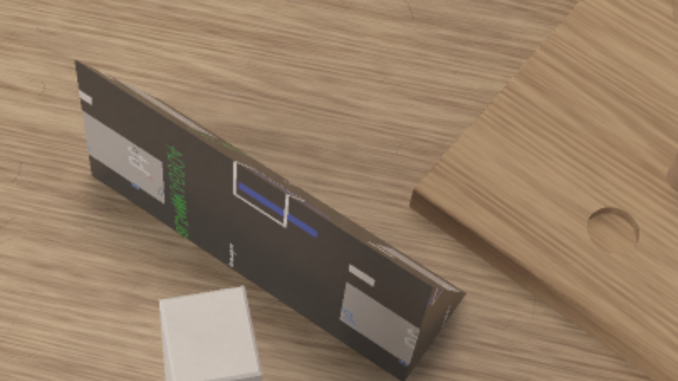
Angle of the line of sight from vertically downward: 29°
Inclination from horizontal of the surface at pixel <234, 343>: 0°
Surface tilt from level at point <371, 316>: 90°
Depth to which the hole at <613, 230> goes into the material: 4 mm
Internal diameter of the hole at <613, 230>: 17 mm
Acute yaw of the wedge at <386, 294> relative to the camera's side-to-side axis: 34°
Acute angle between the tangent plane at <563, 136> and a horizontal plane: 0°
